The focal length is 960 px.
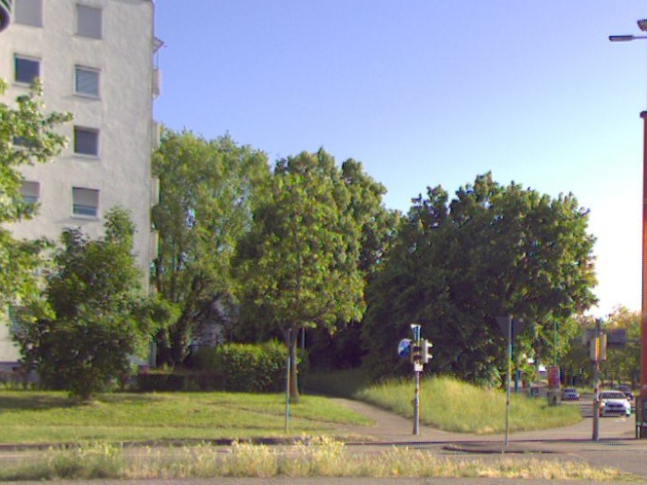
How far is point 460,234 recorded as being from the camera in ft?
177

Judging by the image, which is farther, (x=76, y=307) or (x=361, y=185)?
(x=361, y=185)

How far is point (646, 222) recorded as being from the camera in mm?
29952

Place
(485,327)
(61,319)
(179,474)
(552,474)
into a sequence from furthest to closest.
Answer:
(485,327) → (61,319) → (552,474) → (179,474)

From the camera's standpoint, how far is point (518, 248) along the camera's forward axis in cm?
5250

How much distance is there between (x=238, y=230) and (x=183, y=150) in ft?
44.8

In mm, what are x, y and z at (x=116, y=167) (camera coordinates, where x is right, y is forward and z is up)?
(-9693, 48272, 3341)

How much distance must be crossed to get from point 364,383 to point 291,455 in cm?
3174

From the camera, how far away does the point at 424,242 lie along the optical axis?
181ft

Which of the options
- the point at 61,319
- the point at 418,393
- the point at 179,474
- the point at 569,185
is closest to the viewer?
the point at 179,474

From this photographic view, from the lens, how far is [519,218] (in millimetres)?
53348

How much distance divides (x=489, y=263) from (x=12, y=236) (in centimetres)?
3328

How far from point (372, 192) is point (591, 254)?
23.2 m

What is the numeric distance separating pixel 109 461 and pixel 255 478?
2675 millimetres

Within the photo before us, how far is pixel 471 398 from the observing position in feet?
130

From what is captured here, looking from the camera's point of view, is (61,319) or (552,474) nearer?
(552,474)

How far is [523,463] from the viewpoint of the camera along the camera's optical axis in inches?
530

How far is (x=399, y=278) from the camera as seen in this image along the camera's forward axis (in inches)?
2118

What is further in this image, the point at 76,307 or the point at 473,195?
the point at 473,195

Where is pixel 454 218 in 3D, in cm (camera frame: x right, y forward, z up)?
(748, 5424, 128)

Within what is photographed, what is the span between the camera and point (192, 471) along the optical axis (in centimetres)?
1100

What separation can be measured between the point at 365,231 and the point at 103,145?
1078 inches

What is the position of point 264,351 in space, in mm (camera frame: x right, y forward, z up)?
(-2694, 45497, -4918)
